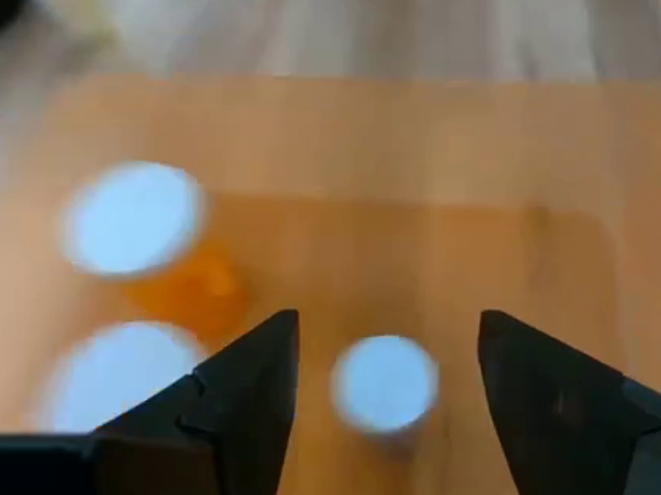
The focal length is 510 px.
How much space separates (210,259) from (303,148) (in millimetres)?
116

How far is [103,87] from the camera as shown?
0.337 m

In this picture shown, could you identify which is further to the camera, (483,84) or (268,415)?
(483,84)

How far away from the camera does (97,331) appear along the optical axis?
243 millimetres

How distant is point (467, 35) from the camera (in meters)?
0.314

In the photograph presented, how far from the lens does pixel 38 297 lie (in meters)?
0.259

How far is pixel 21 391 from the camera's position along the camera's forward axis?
23.3cm

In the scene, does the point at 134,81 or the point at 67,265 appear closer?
the point at 67,265

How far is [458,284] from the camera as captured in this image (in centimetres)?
22.7

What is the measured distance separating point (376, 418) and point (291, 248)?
0.129 metres

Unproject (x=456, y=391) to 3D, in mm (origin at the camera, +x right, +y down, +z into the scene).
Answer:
(51, 58, 203)

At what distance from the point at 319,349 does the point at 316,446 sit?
0.131ft

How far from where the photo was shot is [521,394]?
0.085 metres

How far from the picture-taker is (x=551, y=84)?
282 millimetres

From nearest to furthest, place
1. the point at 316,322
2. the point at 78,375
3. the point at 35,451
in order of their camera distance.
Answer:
the point at 35,451 → the point at 78,375 → the point at 316,322

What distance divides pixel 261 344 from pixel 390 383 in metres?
0.063

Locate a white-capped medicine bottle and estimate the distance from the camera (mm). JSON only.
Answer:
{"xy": [385, 383], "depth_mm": 139}

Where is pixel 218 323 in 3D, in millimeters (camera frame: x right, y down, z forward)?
(-48, 33, 224)
